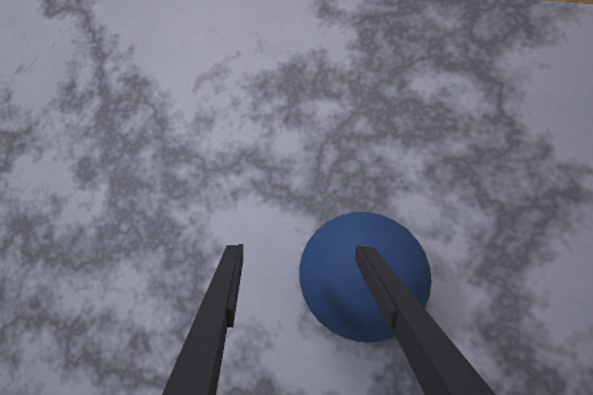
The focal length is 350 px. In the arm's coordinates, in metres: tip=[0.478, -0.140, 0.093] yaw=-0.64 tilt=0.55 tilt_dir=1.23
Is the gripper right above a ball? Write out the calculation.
Ball: pixel (342, 280)
Spot straight below the gripper: (308, 257)
Gap right in the image ≈ 0.014 m
Gap up in the image ≈ -0.008 m
Image right, in the arm's axes = (cos(yaw), sin(yaw)) = (cos(-0.64), sin(-0.64)) = (0.802, -0.597)
Image up, in the arm's axes = (-sin(yaw), cos(yaw)) = (0.597, 0.802)
Move = gap right × image right + gap up × image up = 0.014 × (0.802, -0.597) + (-0.008) × (0.597, 0.802) = (0.006, -0.015) m
New position = tip + move = (0.478, -0.140) + (0.006, -0.015) = (0.484, -0.155) m
Distance to move = √(0.006² + (-0.015)²) = 0.016 m
Lined up (within 0.02 m)? 0.016 < 0.02, so yes
